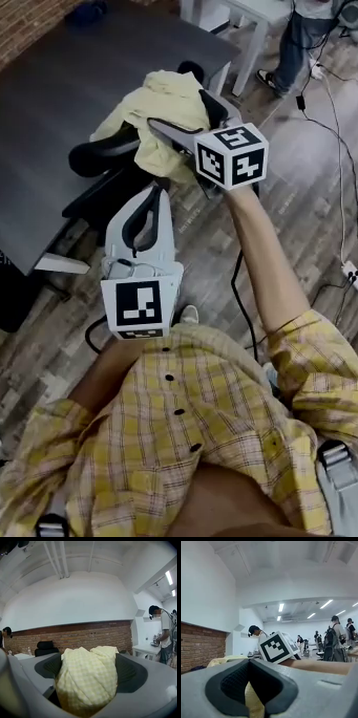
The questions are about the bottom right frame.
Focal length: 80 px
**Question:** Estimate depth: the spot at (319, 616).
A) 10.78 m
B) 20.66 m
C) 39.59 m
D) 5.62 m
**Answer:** D)

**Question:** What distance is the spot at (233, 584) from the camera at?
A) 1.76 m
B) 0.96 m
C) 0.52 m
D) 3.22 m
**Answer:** A)

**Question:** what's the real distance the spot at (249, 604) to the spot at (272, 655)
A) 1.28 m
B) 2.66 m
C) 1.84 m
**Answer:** C)

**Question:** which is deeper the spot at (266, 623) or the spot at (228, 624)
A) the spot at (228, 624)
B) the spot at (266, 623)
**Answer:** B)

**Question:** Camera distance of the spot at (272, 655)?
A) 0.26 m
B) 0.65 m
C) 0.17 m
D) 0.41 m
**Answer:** C)

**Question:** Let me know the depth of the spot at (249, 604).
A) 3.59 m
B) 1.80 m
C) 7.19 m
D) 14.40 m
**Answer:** B)

